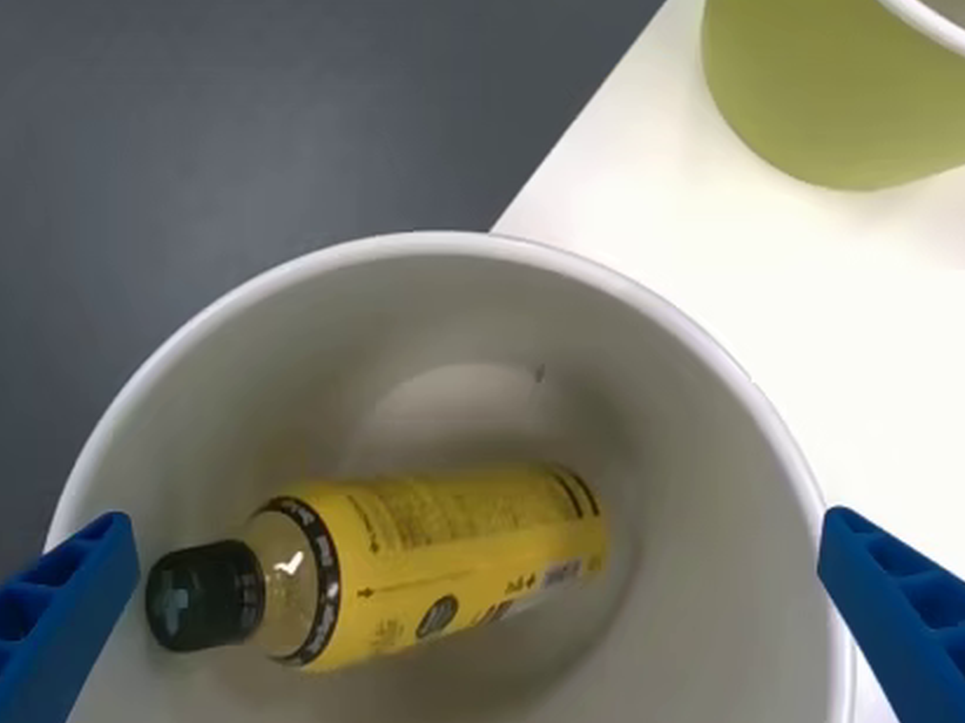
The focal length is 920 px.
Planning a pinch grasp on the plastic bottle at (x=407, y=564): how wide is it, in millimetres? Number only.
61
